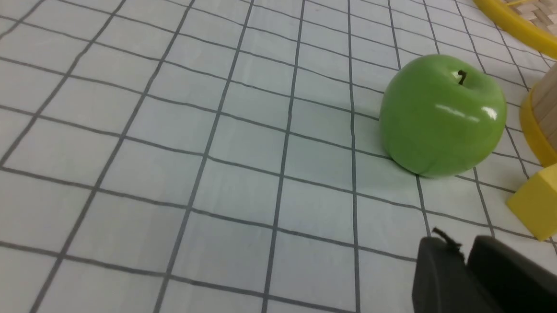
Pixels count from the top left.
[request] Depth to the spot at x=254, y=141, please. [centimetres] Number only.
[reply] 27.7
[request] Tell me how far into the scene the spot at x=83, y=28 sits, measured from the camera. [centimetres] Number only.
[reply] 30.8
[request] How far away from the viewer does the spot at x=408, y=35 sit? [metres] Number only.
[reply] 0.437
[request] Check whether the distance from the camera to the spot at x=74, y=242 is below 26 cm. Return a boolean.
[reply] True
